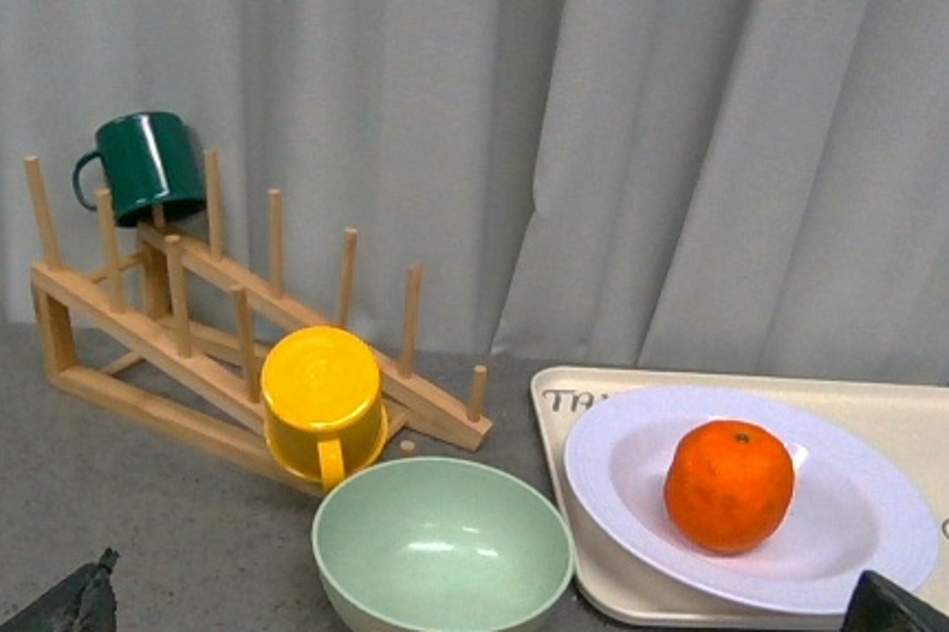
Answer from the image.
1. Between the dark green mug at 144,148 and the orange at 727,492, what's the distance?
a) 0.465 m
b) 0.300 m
a
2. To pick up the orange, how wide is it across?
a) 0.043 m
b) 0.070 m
b
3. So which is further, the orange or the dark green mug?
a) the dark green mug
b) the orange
a
